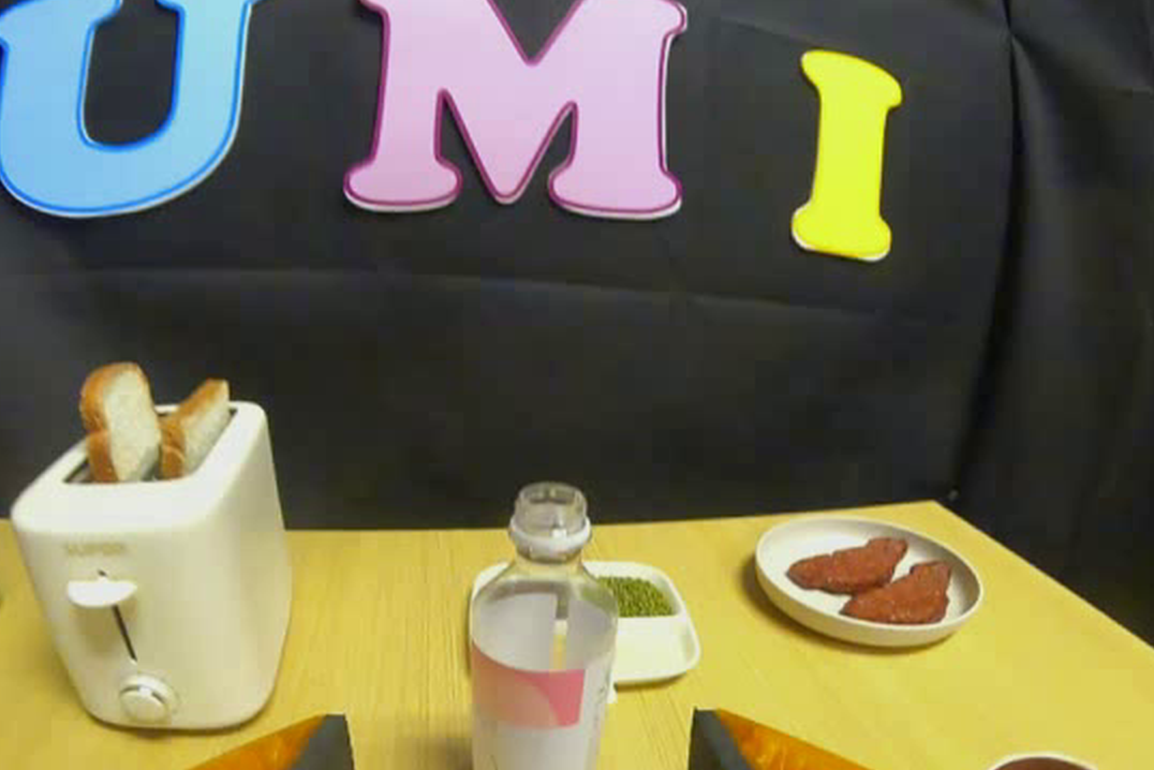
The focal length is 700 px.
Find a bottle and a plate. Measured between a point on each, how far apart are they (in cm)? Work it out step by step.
Bottle: at (541, 665), depth ≈ 23.8 cm
Plate: at (796, 597), depth ≈ 47.4 cm
Gap across the image ≈ 19.3 cm
Depth gap = 47.4 − 23.8 = 23.6 cm
Distance = √(gap across the image² + depth gap²) = √(19.3² + 23.6²) = 30.5 cm
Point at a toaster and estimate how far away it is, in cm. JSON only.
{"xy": [155, 573], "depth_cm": 29.7}
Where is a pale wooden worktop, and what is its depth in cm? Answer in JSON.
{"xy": [1073, 691], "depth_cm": 36.0}
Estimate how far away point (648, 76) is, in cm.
65.4
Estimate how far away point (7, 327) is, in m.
0.552
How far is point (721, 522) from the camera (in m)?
0.669
